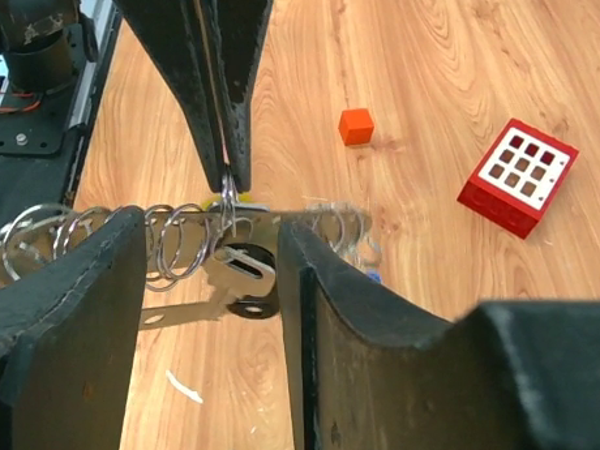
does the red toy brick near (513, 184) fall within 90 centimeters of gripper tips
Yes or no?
Yes.

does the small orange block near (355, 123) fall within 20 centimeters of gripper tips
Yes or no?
No.

